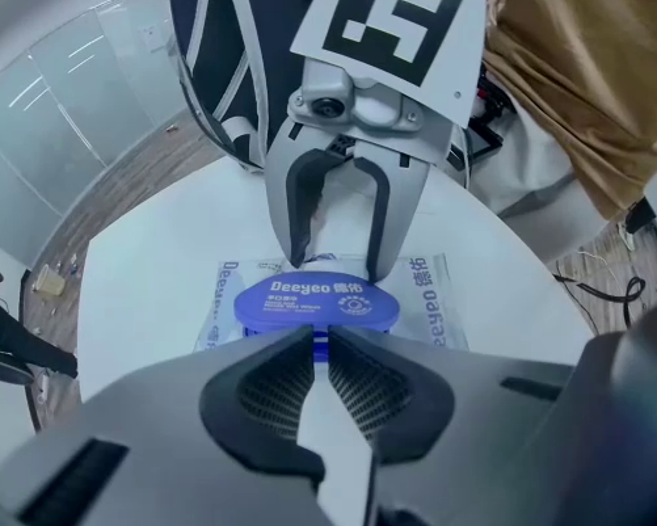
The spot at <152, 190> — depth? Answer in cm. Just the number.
162.1
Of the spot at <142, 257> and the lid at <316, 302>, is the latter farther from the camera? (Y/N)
N
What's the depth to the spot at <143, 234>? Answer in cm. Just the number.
23.4
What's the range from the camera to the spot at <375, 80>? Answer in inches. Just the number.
2.7
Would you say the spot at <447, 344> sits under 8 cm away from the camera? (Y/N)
N
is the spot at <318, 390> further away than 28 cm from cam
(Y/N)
N
